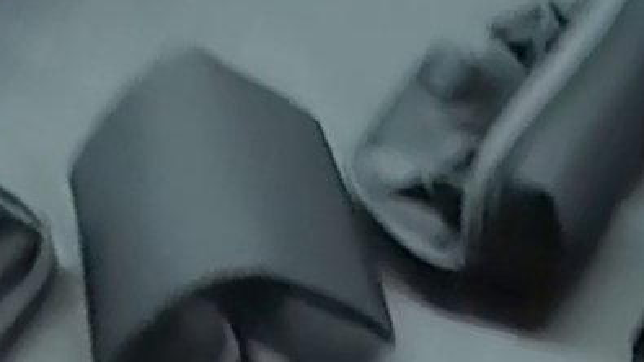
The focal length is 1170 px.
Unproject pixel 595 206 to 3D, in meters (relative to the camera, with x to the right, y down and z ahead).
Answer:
(0.143, 0.013, 0.602)

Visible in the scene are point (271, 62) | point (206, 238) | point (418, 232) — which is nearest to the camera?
point (206, 238)

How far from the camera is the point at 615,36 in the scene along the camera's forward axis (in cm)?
59.4

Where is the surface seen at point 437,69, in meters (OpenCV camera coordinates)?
(0.069, -0.066, 0.698)

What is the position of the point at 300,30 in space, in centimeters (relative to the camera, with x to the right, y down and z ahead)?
(-1.4, -10.5, 83.2)

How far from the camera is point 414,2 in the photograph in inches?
33.33

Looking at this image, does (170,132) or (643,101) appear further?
(643,101)

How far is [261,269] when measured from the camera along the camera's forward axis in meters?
0.527

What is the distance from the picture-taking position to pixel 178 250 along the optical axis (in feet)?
1.724

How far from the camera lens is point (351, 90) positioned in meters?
0.794

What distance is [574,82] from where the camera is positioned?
56.5 centimetres

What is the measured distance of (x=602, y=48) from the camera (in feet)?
1.903

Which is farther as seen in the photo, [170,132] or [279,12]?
[279,12]

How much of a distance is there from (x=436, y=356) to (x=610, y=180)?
0.448ft

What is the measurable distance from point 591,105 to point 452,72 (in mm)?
137

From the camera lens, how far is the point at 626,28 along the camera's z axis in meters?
0.601

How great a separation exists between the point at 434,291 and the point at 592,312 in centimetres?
8.7

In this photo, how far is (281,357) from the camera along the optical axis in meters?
0.558

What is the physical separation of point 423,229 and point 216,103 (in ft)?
0.405

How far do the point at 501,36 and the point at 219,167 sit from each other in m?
0.214

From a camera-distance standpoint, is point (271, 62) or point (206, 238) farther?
point (271, 62)

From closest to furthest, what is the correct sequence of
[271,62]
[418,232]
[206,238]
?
[206,238]
[418,232]
[271,62]
